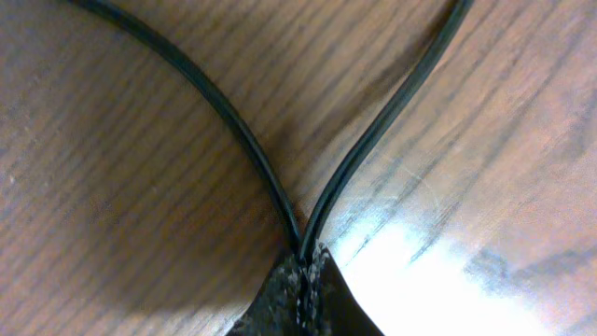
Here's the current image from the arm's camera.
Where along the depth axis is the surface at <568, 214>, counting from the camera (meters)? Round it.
0.11 meters
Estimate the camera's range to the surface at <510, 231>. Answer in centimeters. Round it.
11 centimeters
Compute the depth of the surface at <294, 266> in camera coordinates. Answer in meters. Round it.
0.08 meters
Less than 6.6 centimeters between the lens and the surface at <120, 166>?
No
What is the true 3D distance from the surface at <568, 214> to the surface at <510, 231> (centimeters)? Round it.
2 centimeters
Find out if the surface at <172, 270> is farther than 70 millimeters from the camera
Yes
